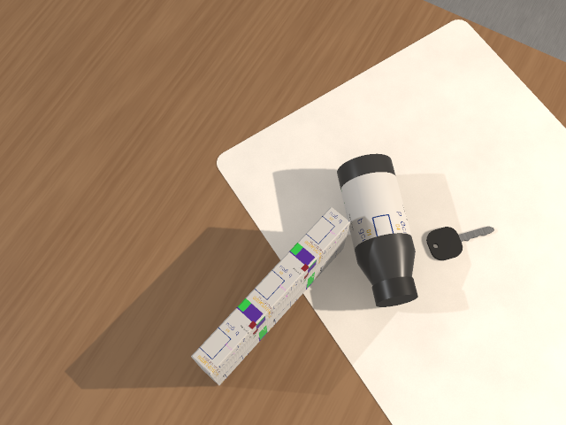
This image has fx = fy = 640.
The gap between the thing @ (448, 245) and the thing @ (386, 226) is 2.1 cm.
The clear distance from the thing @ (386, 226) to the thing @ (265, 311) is 0.5 cm.
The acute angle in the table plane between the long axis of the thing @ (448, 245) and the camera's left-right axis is 16°.
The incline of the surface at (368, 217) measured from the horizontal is 28°.
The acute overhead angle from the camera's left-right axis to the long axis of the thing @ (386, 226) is 80°.
